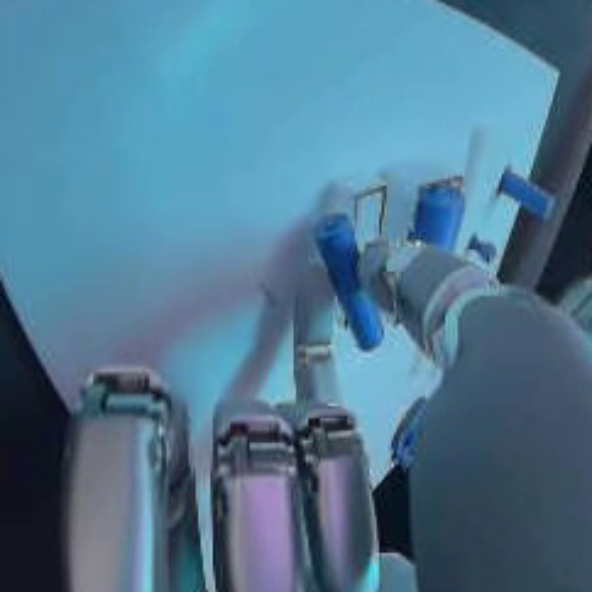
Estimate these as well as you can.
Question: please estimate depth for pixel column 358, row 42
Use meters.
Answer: Close to 0.113 meters.

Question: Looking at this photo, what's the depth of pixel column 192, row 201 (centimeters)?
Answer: 10.3 centimeters.

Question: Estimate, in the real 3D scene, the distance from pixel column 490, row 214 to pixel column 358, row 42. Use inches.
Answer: Looks like 7.6 inches.

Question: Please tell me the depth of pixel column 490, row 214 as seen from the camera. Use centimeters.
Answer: 24.6 centimeters, roughly.

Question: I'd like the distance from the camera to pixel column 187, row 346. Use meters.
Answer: That's 0.121 meters.

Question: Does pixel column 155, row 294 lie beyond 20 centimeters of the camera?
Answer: nope

